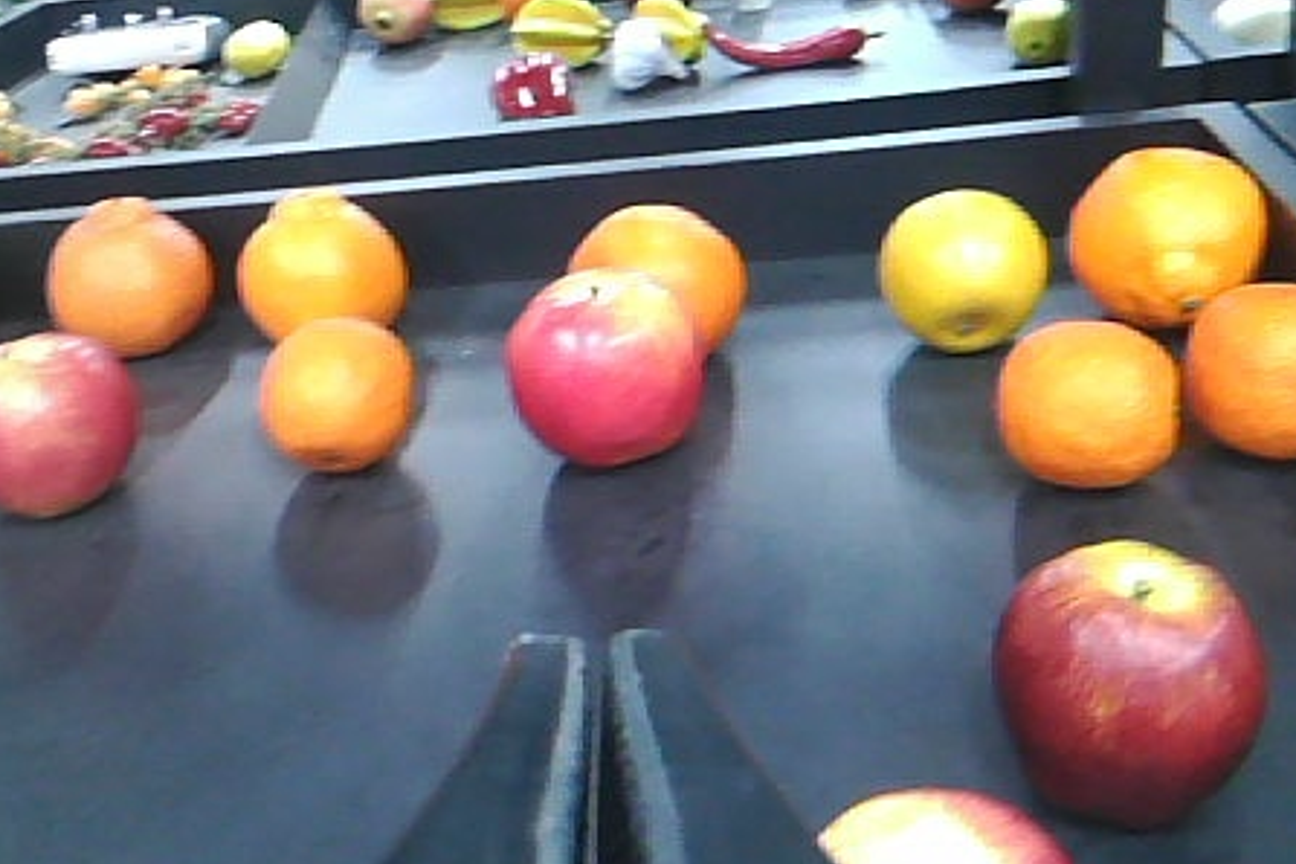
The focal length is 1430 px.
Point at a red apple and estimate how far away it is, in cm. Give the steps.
Pixel: (1129, 662)
Endpoints: (1079, 550), (1187, 813)
Size in the image = √((1187 − 1079)² + (813 − 550)²) = 284 px
True size ≈ 8.2 cm
Distance = focal length × true size / size in the image = 1430 × 8.2 / 284 = 41.3 cm
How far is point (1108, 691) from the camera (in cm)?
41.7
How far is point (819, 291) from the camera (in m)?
0.863
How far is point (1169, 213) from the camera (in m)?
0.715
